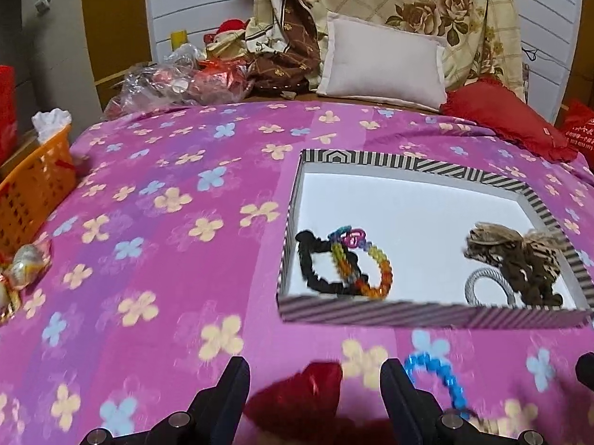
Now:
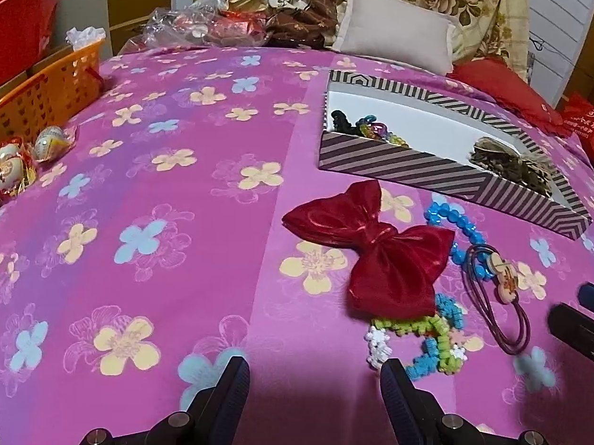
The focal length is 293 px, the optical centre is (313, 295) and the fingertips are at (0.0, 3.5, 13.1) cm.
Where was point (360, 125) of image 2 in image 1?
[332, 242]
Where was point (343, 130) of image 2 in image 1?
[309, 263]
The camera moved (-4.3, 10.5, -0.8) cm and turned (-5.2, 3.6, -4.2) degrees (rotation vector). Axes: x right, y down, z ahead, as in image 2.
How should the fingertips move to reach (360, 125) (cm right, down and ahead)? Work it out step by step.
Same point in image 1: (332, 242)
Lens distortion: too large to triangulate
Depth by eye ≈ 25.7 cm
Right of the camera ≈ 4.8 cm
Down from the camera ≈ -17.2 cm
Offset = (right, down, depth) - fingertips = (4.8, -17.2, 25.7) - (0.0, 3.5, 13.1) = (4.8, -20.7, 12.6) cm
Would closing now pinch that exact spot? no
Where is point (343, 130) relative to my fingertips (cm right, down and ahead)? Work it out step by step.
Same point in image 1: (309, 263)
Lens distortion: too large to triangulate
Depth by eye ≈ 25.5 cm
Right of the camera ≈ 3.0 cm
Down from the camera ≈ -16.4 cm
Offset = (right, down, depth) - fingertips = (3.0, -16.4, 25.5) - (0.0, 3.5, 13.1) = (3.0, -19.9, 12.4) cm
Would closing now pinch that exact spot? no
